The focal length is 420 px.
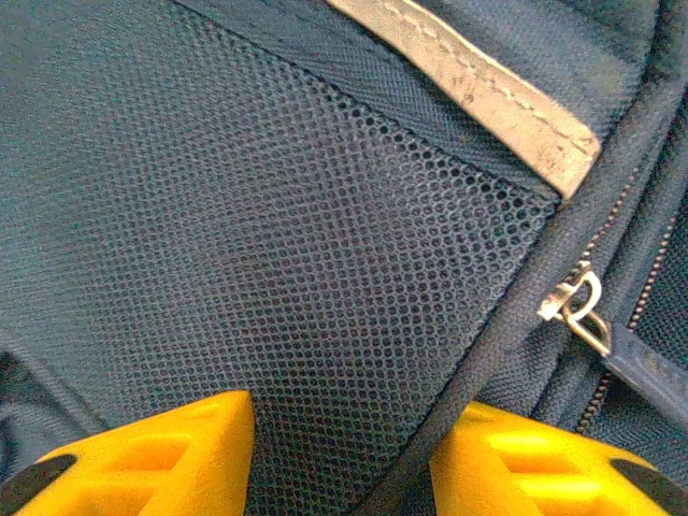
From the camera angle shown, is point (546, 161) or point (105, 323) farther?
point (105, 323)

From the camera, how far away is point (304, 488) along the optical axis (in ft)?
0.294

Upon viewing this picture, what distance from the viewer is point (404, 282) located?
8.1 cm

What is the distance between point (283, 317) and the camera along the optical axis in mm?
91

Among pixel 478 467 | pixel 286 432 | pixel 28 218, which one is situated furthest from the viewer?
pixel 28 218

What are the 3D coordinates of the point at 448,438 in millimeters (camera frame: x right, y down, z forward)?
(20, 32, 77)

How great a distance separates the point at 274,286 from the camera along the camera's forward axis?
0.296 ft

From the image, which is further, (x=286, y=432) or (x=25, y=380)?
(x=25, y=380)

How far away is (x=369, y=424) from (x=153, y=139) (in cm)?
8.0

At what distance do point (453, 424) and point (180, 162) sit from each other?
81mm

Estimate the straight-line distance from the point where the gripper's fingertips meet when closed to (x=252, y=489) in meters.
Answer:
0.027

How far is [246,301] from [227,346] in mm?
12

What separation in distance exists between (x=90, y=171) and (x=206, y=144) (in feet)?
0.115

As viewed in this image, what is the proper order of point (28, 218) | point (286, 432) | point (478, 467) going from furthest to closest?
point (28, 218) > point (286, 432) > point (478, 467)

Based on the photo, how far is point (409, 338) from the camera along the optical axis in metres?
0.080

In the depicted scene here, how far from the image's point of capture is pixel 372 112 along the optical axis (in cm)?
8.1

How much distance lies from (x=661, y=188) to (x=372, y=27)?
0.064m

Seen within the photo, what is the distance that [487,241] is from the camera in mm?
74

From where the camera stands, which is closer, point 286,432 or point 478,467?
point 478,467

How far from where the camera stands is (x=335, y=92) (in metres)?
0.083

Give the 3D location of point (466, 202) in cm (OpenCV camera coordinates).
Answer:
(2.3, -1.1, 7.7)

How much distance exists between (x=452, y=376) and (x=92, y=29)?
118 millimetres

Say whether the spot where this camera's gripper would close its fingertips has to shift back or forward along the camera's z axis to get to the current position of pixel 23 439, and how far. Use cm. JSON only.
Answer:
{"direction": "forward", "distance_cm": 3.3}

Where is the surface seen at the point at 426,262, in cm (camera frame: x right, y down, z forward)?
(1.7, 0.0, 7.9)

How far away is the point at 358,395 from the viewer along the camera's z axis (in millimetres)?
84

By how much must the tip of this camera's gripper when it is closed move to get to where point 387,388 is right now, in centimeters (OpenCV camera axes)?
(0.9, -1.0, -1.2)

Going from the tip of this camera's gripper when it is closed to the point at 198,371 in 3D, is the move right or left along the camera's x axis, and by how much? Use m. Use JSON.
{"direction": "left", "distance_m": 0.033}
